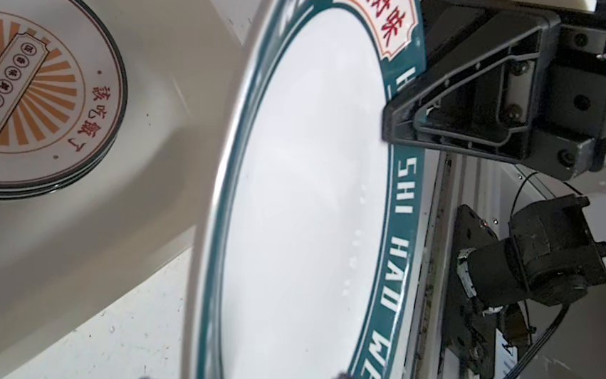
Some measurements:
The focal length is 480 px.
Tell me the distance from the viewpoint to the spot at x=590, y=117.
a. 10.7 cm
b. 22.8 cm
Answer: b
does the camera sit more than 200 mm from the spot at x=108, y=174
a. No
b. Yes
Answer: b
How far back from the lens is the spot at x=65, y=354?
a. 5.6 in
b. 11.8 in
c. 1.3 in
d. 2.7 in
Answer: b
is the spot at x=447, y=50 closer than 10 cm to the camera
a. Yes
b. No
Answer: b
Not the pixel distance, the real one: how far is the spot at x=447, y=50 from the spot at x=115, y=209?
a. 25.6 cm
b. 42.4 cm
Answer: a
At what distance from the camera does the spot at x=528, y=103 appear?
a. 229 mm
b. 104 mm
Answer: a
